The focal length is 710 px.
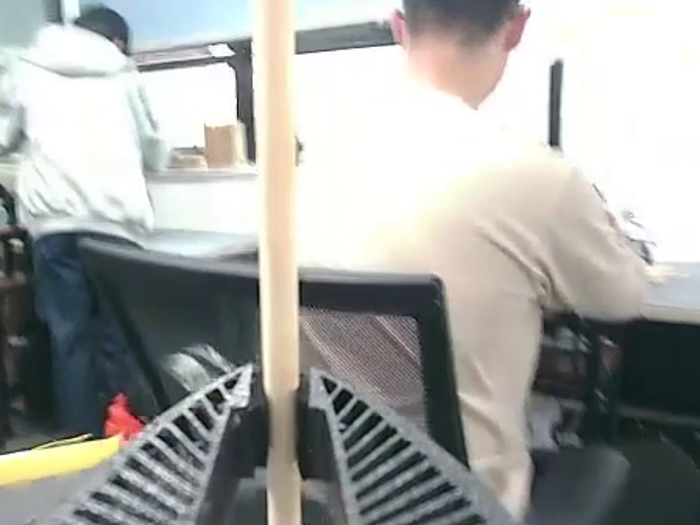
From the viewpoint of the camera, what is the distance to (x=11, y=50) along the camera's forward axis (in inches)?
111.81

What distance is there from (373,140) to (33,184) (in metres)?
1.476

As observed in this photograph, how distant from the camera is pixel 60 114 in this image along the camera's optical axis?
195.8 cm

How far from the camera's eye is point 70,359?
2002mm

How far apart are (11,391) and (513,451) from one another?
1883 millimetres

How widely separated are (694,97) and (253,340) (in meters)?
1.356

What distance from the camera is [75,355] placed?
2.005m

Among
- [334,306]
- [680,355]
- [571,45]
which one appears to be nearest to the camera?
[334,306]

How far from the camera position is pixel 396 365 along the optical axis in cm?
66.7

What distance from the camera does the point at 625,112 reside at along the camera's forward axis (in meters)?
1.720

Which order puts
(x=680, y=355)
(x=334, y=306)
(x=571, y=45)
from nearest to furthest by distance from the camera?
(x=334, y=306) < (x=680, y=355) < (x=571, y=45)

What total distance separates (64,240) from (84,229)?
0.063 meters

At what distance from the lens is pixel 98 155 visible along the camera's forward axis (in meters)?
2.015

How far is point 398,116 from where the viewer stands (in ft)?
2.698

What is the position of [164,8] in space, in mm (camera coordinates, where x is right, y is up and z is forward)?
(-663, 908, 2506)

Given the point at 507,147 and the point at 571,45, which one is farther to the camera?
the point at 571,45

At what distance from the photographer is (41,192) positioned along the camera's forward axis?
6.471 ft

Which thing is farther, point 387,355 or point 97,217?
point 97,217

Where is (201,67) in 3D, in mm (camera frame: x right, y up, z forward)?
(-524, 689, 2482)

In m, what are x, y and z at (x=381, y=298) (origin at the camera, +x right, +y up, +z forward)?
(0.028, -0.032, 0.629)

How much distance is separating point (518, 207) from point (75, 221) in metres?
1.562

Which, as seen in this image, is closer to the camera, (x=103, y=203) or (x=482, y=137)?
(x=482, y=137)

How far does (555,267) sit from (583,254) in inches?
1.32
